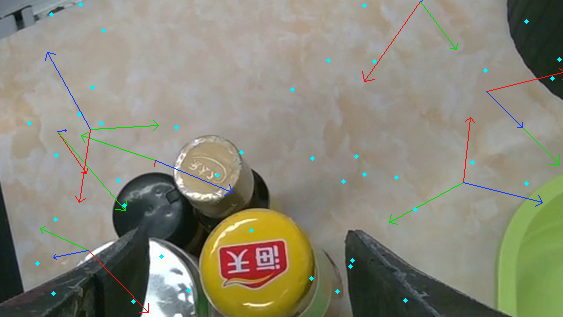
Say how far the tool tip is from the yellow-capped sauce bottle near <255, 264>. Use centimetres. 1.9 centimeters
